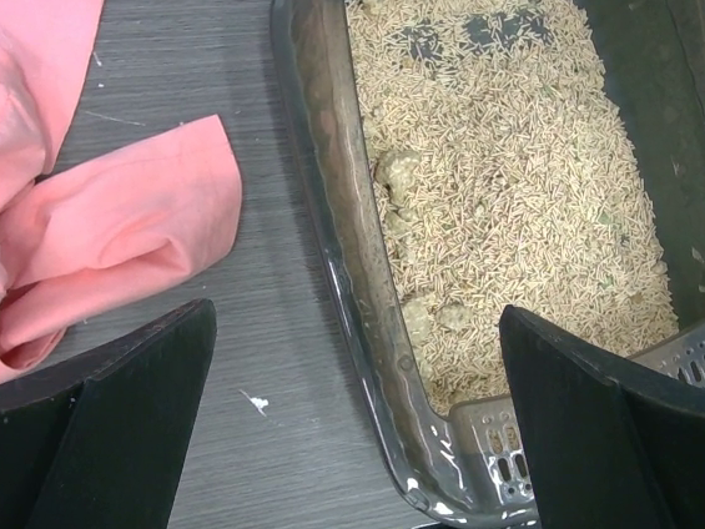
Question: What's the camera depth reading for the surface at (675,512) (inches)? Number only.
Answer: 2.7

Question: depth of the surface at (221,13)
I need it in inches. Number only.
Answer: 12.7

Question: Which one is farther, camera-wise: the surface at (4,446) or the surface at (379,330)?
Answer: surface at (379,330)

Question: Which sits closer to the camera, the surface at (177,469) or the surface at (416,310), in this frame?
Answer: surface at (177,469)

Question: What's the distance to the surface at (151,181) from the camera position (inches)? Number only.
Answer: 11.8

